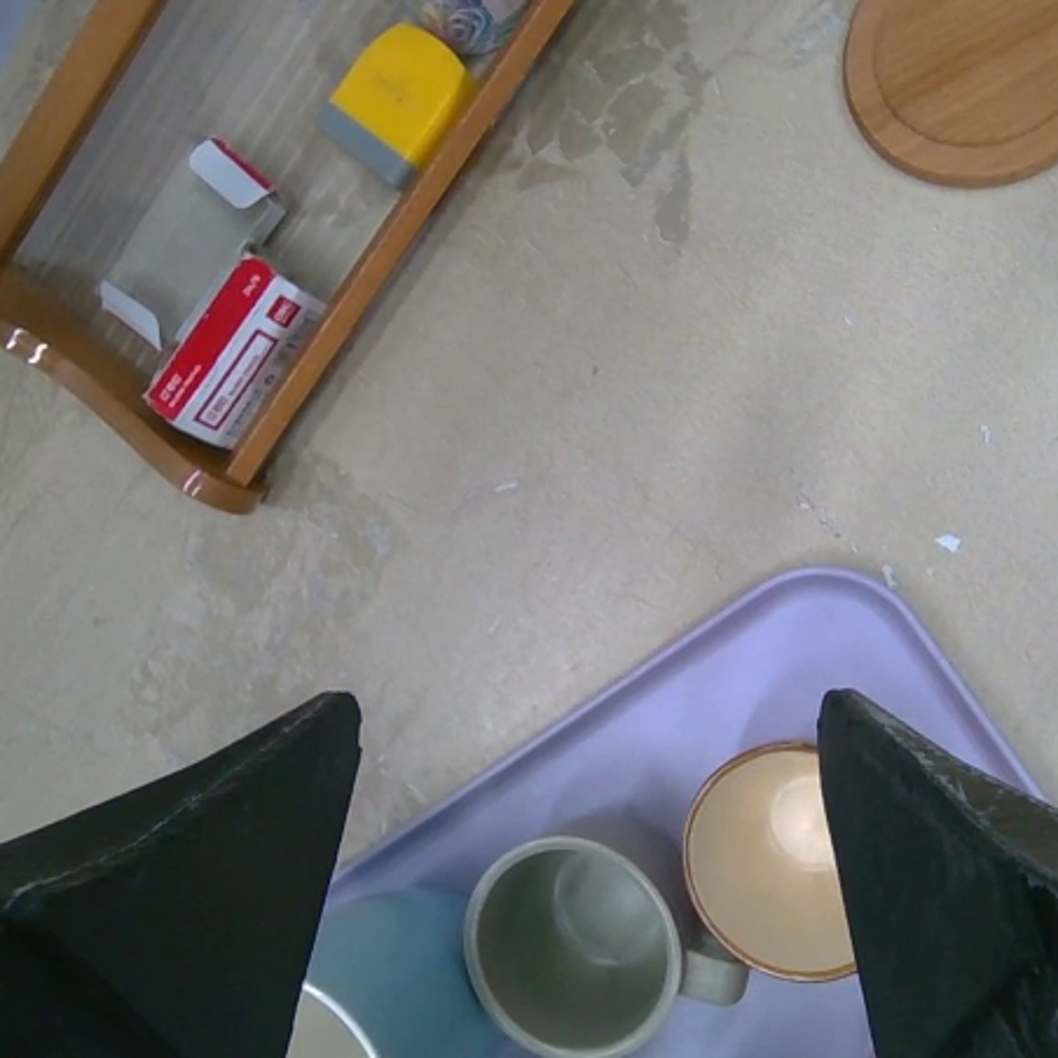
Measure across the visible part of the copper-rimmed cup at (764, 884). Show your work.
Real span ≈ 6.1 cm
Opposite edges: (740, 755), (781, 976)
Apparent span = √((781 − 740)² + (976 − 755)²) = 225 px
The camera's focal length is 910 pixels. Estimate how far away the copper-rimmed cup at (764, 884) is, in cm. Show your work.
Depth = focal length × real span / apparent span = 910 × 6.1 / 225 = 24.7 cm
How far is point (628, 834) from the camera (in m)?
0.293
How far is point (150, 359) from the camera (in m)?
0.372
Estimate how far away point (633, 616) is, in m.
0.324
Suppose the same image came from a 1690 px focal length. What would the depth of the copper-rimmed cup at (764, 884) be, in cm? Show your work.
Depth = focal length × real span / apparent span = 1690 × 6.1 / 225 = 45.8 cm
